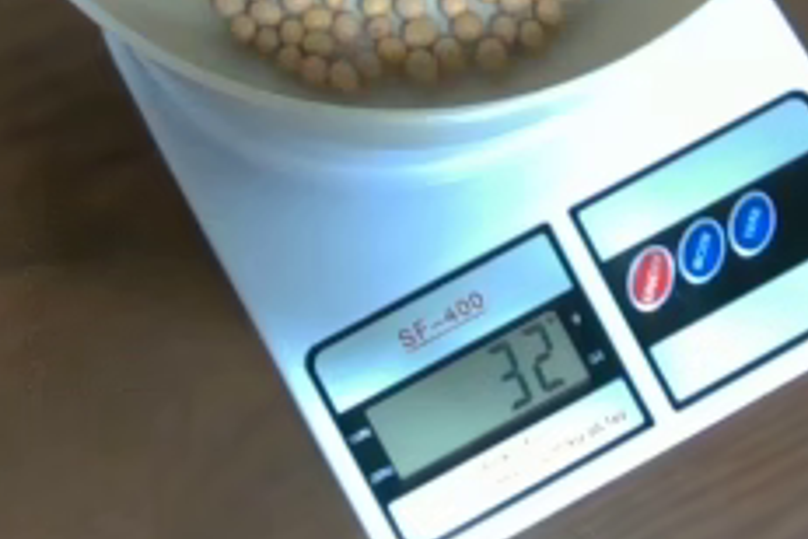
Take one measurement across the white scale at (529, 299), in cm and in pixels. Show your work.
True span ≈ 15.0 cm
Edges: (256, 321), (794, 36)
Span in the image = sqrt((794 - 256)^2 + (321 - 36)^2) = 609 px
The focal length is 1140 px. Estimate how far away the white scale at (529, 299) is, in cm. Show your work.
Distance from the camera = focal length * true span / span in the image = 1140 * 15.0 / 609 = 28.1 cm
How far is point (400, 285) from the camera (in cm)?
27.2
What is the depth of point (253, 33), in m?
0.258
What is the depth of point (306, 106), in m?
0.192
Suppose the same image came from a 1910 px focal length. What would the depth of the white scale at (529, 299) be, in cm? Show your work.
Distance from the camera = focal length * true span / span in the image = 1910 * 15.0 / 609 = 47.0 cm
